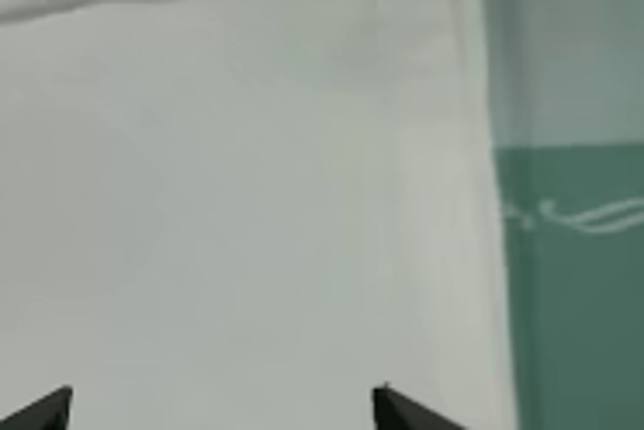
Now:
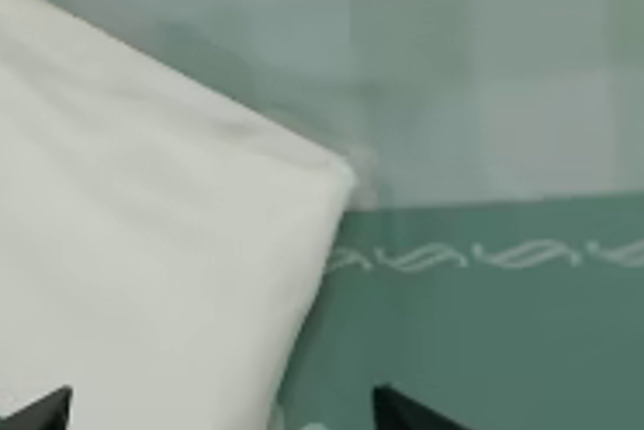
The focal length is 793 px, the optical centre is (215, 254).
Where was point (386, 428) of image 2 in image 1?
on the gripper
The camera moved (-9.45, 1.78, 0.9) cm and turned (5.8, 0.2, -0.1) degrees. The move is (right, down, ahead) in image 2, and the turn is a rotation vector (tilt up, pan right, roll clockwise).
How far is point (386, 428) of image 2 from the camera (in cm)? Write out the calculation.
In image 1: it moves with the camera, so can't triangulate
Depth by eye: about 18.5 cm
